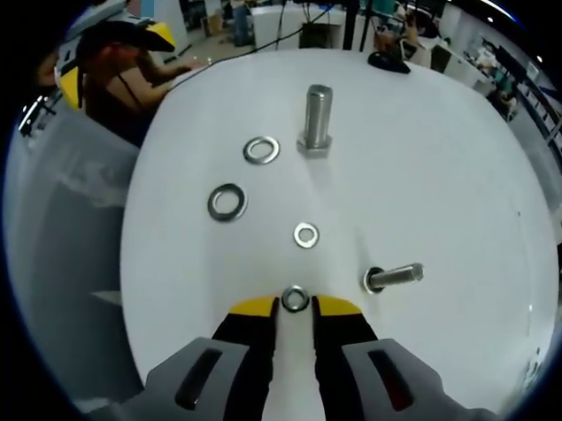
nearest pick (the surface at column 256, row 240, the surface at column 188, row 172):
the surface at column 256, row 240
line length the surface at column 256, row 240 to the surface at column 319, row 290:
0.060 m
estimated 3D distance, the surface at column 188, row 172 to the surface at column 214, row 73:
0.251 m
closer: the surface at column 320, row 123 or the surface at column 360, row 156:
the surface at column 320, row 123
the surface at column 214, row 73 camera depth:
0.277 m
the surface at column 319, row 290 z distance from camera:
0.122 m
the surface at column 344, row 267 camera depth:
0.127 m
